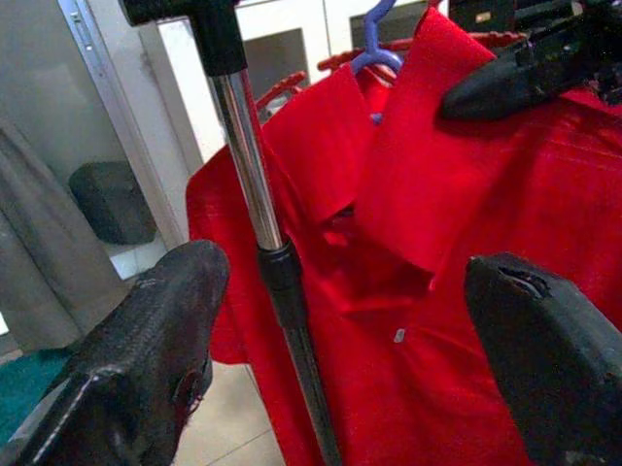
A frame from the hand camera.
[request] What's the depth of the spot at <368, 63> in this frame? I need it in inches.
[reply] 11.5 in
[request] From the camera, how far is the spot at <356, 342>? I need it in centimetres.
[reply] 36.1 cm
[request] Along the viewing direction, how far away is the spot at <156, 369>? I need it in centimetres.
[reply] 6.3 cm
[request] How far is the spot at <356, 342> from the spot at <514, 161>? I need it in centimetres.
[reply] 20.8 cm
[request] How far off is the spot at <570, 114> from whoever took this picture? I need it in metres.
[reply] 0.219 m
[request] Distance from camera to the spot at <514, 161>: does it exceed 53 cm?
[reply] No
